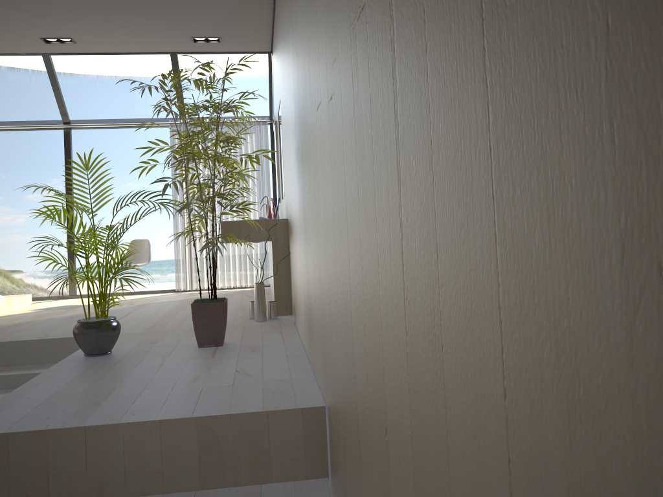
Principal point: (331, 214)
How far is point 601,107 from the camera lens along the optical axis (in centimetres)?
36

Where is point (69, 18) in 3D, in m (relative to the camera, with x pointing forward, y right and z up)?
(5.34, -2.44, 1.83)

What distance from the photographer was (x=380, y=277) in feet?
3.52

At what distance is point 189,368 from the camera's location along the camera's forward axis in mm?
2861

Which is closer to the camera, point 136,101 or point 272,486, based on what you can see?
point 272,486

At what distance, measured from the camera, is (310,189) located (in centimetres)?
245

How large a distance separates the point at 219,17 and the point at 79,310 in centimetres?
315

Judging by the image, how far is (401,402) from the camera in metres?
0.95

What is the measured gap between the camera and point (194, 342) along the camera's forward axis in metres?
3.59

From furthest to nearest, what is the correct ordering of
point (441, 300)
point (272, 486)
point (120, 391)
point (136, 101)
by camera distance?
point (136, 101) > point (120, 391) > point (272, 486) > point (441, 300)

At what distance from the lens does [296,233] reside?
11.7 ft

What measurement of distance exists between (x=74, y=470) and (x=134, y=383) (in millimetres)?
604

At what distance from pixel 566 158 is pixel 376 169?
0.66 meters

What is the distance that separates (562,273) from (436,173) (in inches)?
12.0

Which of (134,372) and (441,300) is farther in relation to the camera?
(134,372)

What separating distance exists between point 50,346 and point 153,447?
2326 millimetres

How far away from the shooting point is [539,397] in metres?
0.46

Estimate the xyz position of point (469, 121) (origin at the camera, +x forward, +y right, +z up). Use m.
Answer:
(0.59, 0.14, 0.09)

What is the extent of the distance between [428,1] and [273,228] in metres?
3.94

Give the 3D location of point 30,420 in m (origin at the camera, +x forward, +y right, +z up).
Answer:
(2.12, -1.11, -0.77)

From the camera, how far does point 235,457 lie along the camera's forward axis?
2090mm

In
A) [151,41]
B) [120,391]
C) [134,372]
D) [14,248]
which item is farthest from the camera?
[14,248]

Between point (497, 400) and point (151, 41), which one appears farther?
point (151, 41)
